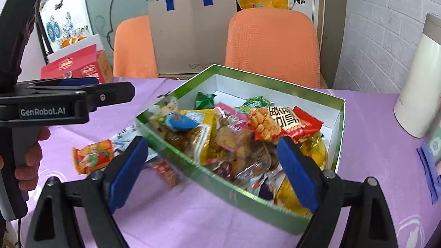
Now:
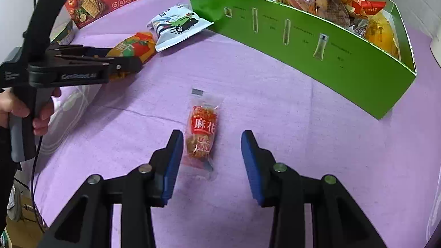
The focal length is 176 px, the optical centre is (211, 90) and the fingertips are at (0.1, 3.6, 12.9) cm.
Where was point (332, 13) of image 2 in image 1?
[252, 160]
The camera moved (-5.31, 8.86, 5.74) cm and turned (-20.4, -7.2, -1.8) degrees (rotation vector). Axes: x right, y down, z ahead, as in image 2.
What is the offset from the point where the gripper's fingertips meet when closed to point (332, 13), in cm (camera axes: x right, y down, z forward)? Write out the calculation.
Match in image 1: (252, 160)
Lens distortion: too large to triangulate
Depth by eye ≈ 13.0 cm
Right of the camera ≈ 12.0 cm
Down from the camera ≈ -7.6 cm
Offset = (right, down, depth) - fingertips = (12.0, -7.6, 13.0) - (0.1, 3.6, 12.9) = (11.9, -11.2, 0.1) cm
Between the fingers? no
